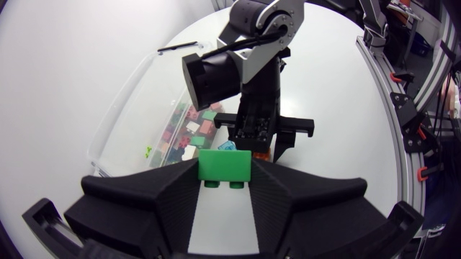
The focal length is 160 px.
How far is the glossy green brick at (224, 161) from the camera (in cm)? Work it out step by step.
True span ~ 1.9 cm
Opposite edges: (224, 149), (224, 180)
Span in the image = 180 - 149 = 31 px
Distance = focal length * true span / span in the image = 160 * 1.9 / 31 = 9.8 cm
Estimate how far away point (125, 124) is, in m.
0.304
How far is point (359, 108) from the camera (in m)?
0.295
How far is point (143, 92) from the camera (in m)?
0.343
